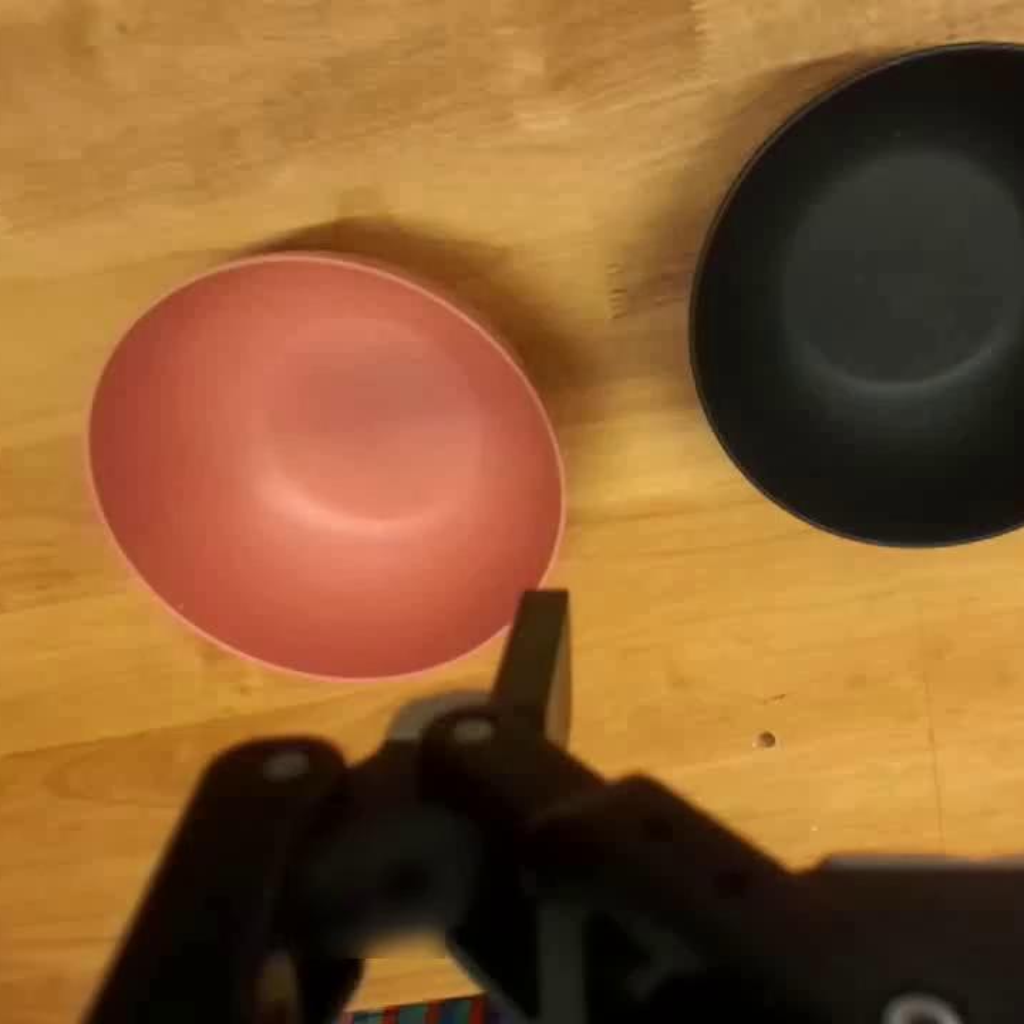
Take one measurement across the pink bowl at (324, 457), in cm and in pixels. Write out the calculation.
Physical size ~ 16.0 cm
Edge pixels: (202, 632), (448, 303)
Size in the image = sqrt((448 - 202)**2 + (632 - 303)**2) = 411 px
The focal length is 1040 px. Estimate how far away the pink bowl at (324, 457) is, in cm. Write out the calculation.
Depth = focal length * physical size / size in the image = 1040 * 16.0 / 411 = 40.5 cm
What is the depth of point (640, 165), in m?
0.38
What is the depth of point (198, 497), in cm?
42.0
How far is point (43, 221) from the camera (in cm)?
39.4
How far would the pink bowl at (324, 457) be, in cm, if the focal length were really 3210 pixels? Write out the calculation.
Depth = focal length * physical size / size in the image = 3210 * 16.0 / 411 = 125.0 cm
